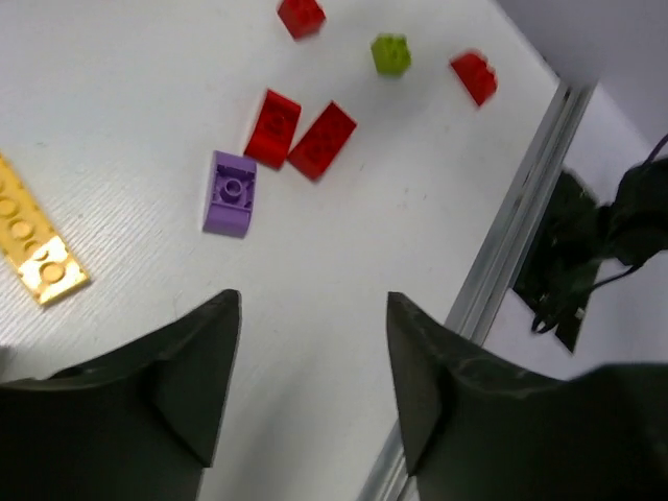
[request] In a mirror-image copy of this picture, where would the yellow lego at 47,268 be relative to the purple lego at 231,193: left or right?
[reply] right
[request] If I exchange the positions of the yellow lego at 47,268 and the purple lego at 231,193, which way does the purple lego at 231,193 travel in this photo, left or right?
[reply] left
